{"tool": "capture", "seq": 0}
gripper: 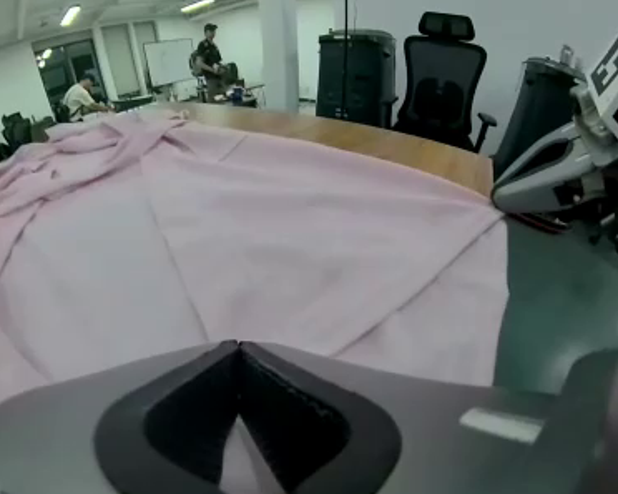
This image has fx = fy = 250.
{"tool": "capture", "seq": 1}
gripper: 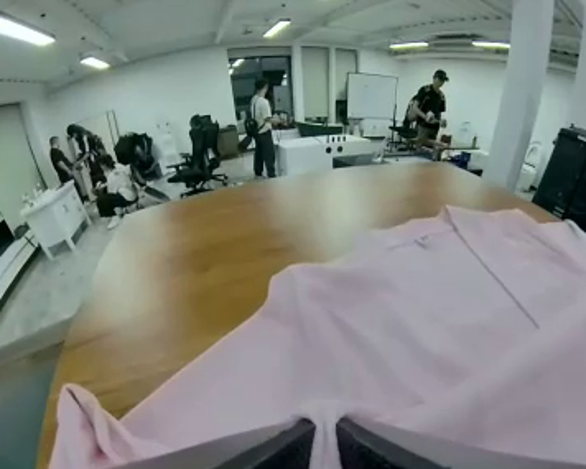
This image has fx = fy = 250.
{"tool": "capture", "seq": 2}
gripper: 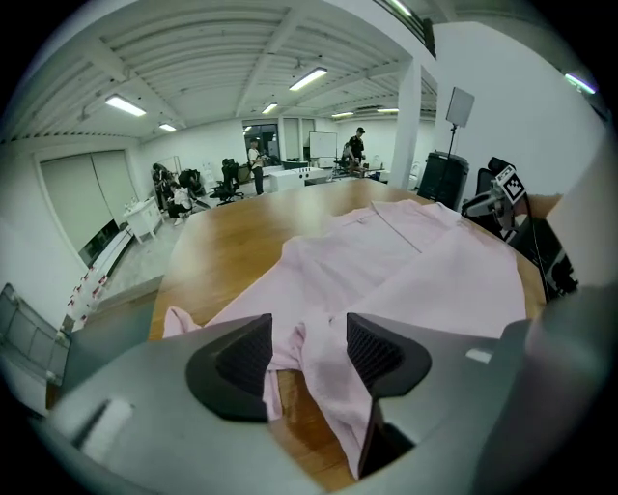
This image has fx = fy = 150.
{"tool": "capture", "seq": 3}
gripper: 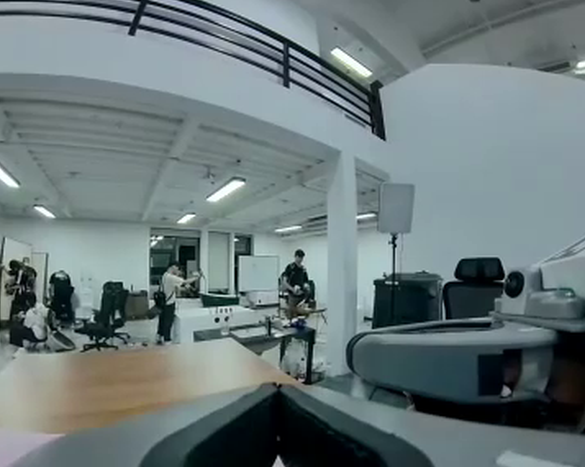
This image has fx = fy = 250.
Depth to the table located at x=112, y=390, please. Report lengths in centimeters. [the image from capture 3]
The table located at x=112, y=390 sits about 52.7 centimetres away.

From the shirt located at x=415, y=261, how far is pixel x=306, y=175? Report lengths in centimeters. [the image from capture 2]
413.9 centimetres or so.

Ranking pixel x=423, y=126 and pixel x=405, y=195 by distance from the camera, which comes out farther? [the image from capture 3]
Pixel x=423, y=126 is further away.

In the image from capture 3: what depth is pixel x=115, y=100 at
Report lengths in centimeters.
The camera is 181.3 centimetres from pixel x=115, y=100.

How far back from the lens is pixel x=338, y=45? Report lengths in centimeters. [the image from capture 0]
I'd say 161.7 centimetres.

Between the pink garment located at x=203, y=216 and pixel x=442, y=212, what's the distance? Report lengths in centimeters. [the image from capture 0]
Roughly 21.3 centimetres in a straight line.

